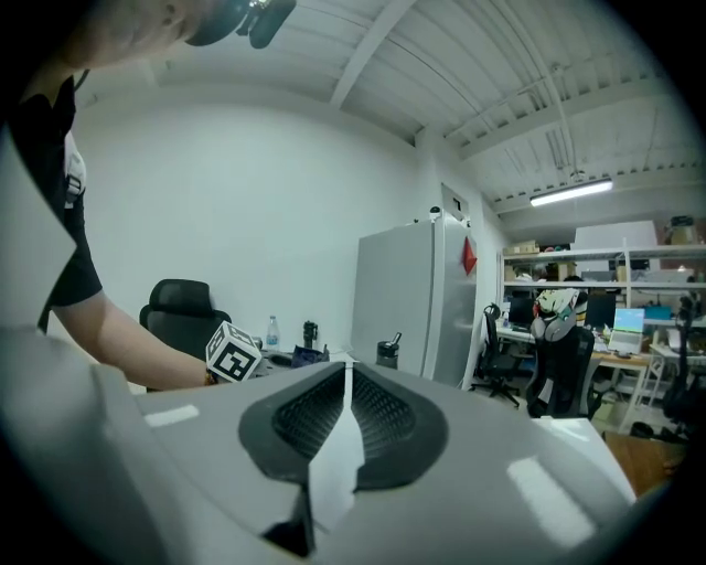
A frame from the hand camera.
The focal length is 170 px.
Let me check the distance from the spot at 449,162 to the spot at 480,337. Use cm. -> 192 centimetres.
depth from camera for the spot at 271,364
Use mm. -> 281 millimetres.
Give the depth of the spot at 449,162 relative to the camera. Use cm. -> 134 centimetres.
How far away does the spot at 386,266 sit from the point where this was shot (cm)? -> 82 centimetres.
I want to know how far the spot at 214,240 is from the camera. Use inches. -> 30 inches.
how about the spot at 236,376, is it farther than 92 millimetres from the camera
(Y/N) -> Y.
